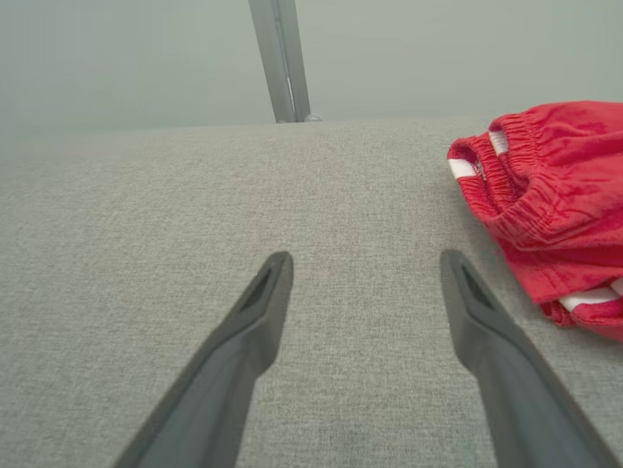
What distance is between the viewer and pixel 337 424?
0.16 metres

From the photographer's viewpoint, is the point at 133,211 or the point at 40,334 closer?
the point at 40,334

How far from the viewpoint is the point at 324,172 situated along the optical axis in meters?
0.31

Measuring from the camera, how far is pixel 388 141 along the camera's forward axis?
34.3cm

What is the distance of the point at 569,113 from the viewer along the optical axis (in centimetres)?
20.7

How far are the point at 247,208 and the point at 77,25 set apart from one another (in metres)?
0.59

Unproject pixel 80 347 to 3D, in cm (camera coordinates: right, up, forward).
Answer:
(-12.4, -6.2, 21.0)

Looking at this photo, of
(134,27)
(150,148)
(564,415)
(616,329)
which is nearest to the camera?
(564,415)

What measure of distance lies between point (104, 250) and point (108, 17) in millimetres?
542

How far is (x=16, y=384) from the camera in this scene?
0.20 m

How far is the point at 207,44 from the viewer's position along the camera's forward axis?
63.0 cm

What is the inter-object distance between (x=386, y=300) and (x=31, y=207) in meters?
0.30

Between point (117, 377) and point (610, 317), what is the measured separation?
9.56 inches

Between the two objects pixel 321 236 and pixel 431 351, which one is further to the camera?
pixel 321 236

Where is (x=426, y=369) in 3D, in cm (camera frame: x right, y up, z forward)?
(5.6, -6.6, 17.3)

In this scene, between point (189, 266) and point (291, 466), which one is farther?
point (189, 266)

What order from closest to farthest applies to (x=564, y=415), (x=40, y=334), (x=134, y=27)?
(x=564, y=415) → (x=40, y=334) → (x=134, y=27)

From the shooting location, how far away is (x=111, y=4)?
608mm

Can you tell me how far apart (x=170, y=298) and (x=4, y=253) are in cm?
14.9

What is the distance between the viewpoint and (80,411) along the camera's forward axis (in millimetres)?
184

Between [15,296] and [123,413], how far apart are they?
127 millimetres

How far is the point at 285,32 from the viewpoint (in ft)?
1.99

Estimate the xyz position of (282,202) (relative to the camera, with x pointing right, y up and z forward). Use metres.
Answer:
(-0.021, 0.023, 0.279)
